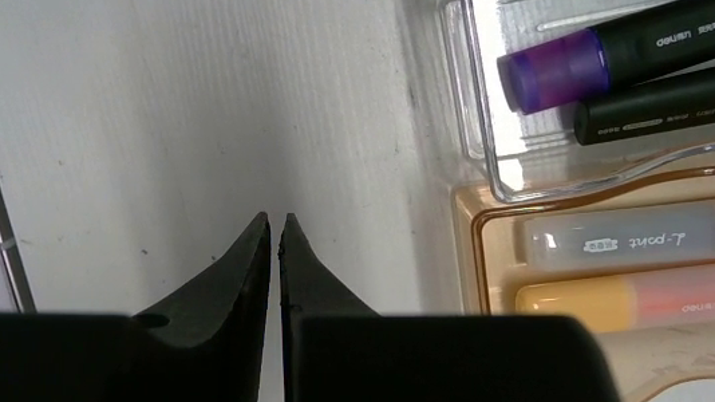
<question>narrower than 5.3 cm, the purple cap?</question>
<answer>Yes.</answer>
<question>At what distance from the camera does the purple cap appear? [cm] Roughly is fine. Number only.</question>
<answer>20</answer>
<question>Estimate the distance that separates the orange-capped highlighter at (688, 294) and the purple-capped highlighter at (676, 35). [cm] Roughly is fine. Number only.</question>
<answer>10</answer>
